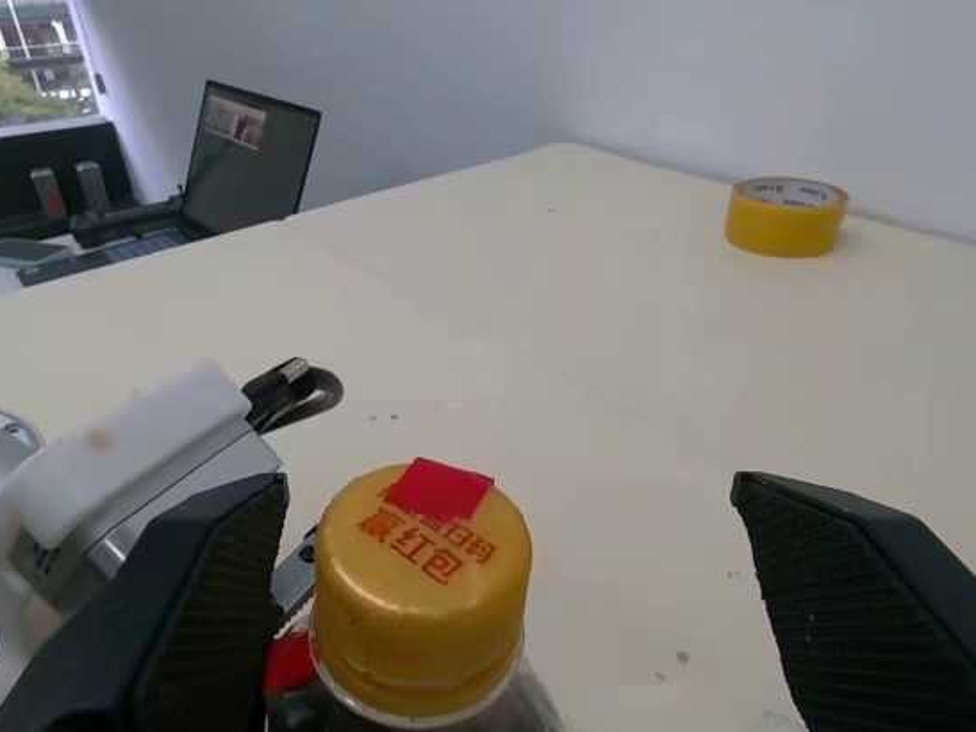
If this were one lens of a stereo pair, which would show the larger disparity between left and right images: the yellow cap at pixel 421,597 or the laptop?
the yellow cap
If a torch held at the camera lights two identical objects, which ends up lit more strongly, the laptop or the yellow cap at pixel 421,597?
the yellow cap
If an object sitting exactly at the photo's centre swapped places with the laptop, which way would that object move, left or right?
left
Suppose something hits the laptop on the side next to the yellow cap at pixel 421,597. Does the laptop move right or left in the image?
left
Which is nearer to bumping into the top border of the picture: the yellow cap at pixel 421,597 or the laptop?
the laptop
